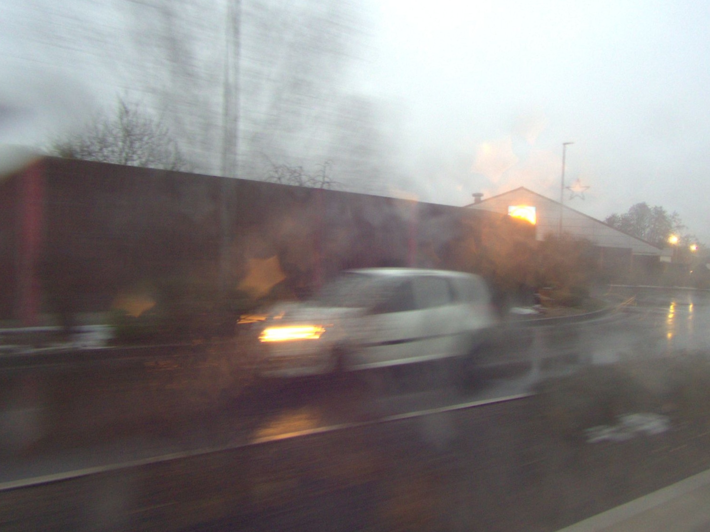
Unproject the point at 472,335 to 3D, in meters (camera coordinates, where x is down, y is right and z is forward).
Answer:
(1.00, 1.77, 6.98)

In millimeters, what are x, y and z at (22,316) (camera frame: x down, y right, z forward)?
(213, -1464, 2057)

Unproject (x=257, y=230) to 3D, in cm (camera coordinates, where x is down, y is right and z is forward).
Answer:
(-14, -39, 187)

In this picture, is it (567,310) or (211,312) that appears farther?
(567,310)

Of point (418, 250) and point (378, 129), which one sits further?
point (418, 250)

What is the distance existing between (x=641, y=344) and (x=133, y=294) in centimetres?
573

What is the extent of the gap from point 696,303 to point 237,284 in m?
43.6

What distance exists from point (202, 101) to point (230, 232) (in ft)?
1.87

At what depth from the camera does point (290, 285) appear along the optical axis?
262 centimetres

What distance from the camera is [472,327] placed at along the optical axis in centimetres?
697

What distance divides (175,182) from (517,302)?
13826 mm

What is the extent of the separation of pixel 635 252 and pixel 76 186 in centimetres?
4261

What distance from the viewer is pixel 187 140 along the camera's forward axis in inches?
84.9

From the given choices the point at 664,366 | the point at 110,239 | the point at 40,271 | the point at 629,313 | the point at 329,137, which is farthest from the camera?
the point at 629,313

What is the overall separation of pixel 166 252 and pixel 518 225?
16406 millimetres

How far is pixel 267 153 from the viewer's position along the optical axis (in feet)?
7.37

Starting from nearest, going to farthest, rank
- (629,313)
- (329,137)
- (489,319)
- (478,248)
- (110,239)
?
(110,239), (329,137), (489,319), (478,248), (629,313)

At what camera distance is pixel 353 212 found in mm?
2616

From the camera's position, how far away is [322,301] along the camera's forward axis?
7.26 feet

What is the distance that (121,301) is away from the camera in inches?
87.3

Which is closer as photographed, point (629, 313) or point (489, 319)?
point (489, 319)

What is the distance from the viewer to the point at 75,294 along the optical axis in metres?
2.40

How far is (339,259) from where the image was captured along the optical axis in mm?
2316
